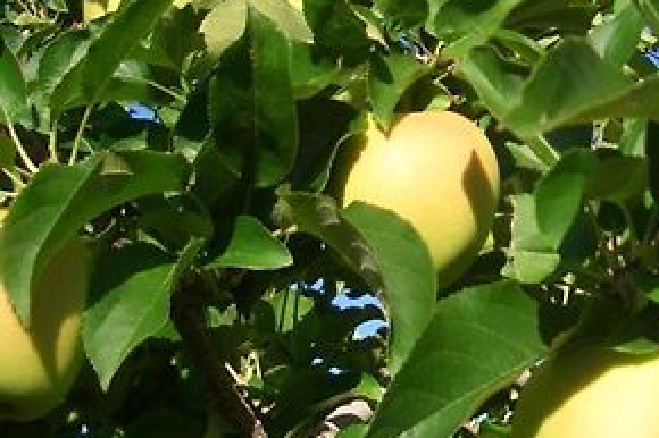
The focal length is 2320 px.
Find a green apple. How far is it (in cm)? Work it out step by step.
Pixel: (428, 182)
Endpoints: (369, 125), (487, 234)
Span in the image = √((487 - 369)² + (234 - 125)²) = 161 px
Actual span ≈ 6.6 cm
Distance = focal length · actual span / span in the image = 2320 · 6.6 / 161 = 95.1 cm
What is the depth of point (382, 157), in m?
0.957
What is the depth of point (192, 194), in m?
0.942
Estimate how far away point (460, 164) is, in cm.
95.7
